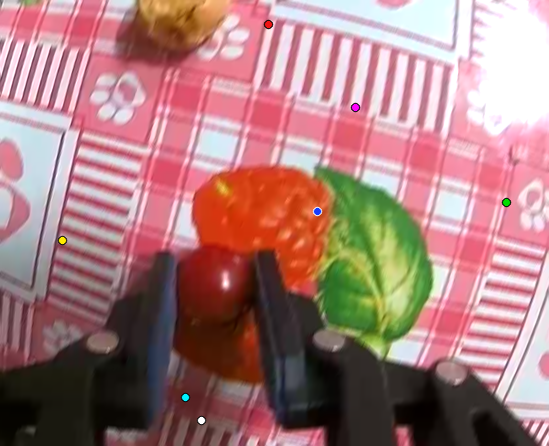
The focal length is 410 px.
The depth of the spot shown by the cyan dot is 15 centimeters.
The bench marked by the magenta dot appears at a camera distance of 13 centimeters.
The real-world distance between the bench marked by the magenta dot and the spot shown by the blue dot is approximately 4 centimeters.
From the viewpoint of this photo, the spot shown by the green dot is 14 centimeters away.
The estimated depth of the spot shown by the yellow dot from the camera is 14 centimeters.
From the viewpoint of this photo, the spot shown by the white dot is 15 centimeters away.
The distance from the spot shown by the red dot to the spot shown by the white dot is 15 centimeters.
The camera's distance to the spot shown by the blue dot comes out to 14 centimeters.
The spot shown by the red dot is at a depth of 13 centimeters.
